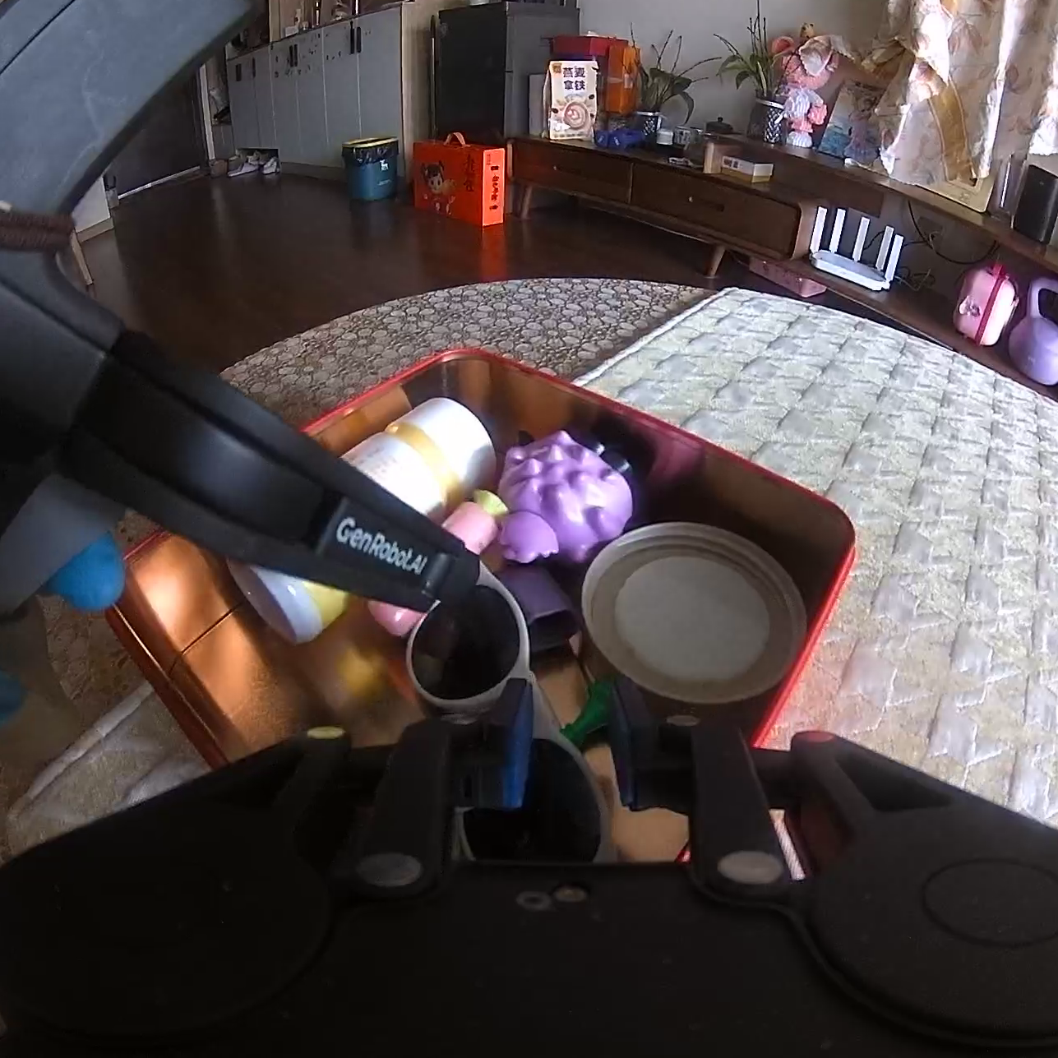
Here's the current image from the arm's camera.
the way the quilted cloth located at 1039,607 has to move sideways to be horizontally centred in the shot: left.
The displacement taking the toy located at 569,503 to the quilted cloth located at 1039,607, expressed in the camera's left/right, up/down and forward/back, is 238 mm right, 45 mm down and 38 mm forward.
